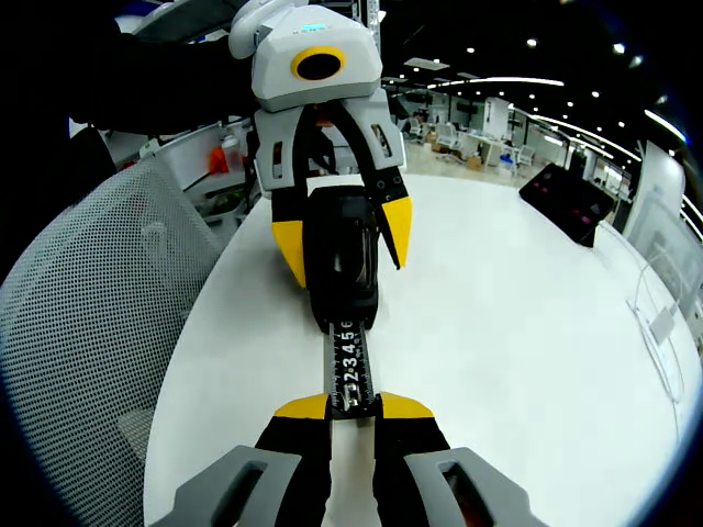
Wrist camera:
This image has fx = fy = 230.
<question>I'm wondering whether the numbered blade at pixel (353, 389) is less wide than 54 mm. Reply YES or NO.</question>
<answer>YES</answer>
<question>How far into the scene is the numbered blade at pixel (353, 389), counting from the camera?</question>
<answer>I'd say 117 mm.</answer>
